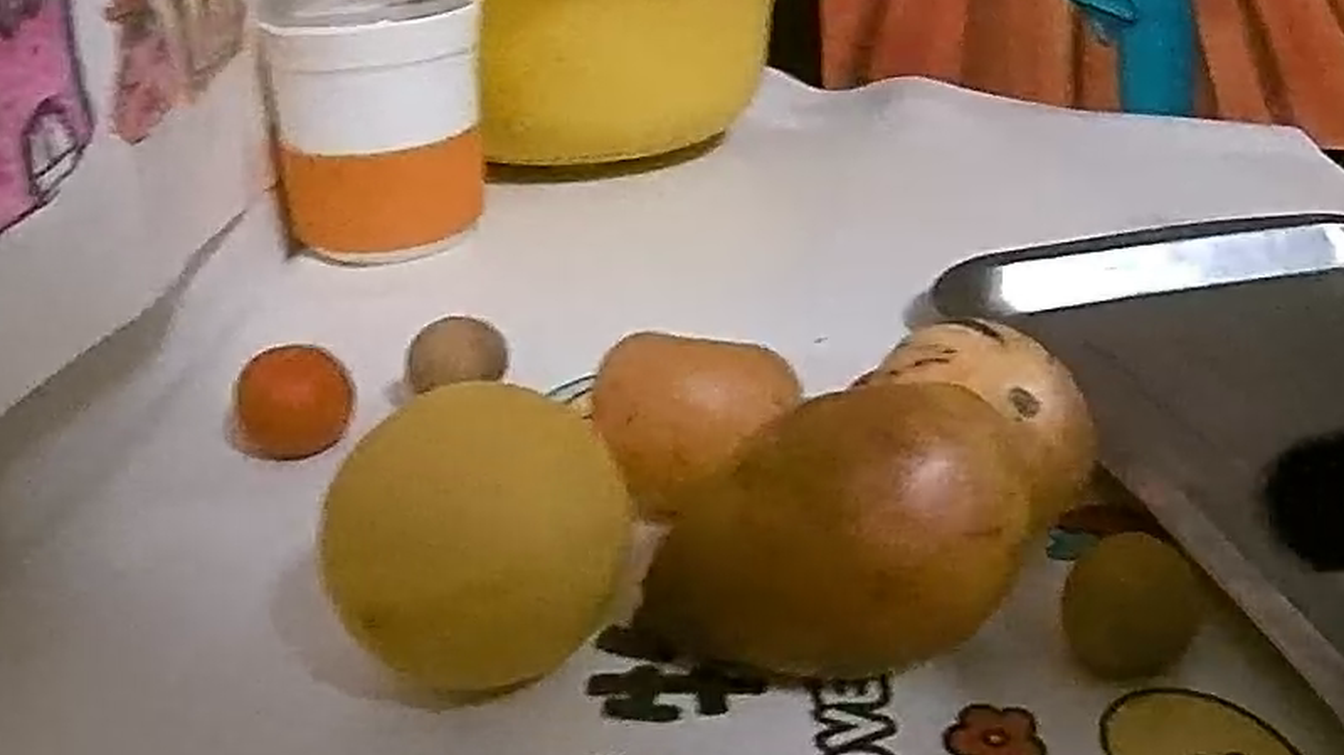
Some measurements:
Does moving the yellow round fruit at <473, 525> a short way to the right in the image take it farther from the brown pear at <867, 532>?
No
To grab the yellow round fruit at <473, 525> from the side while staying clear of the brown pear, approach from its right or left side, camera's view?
Left
